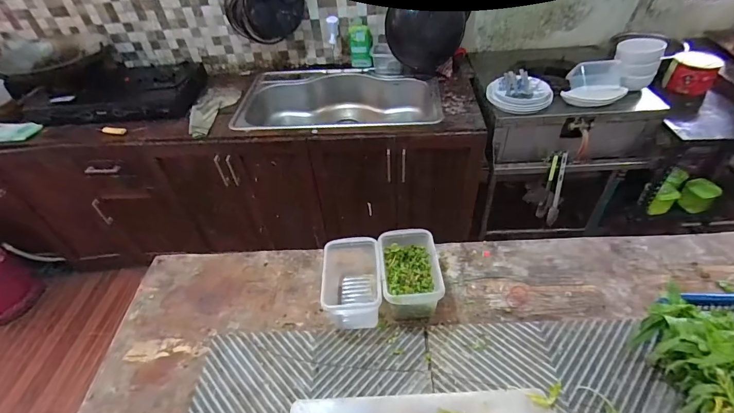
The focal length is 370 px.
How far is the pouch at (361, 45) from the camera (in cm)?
167.5
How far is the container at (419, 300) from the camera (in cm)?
70.4
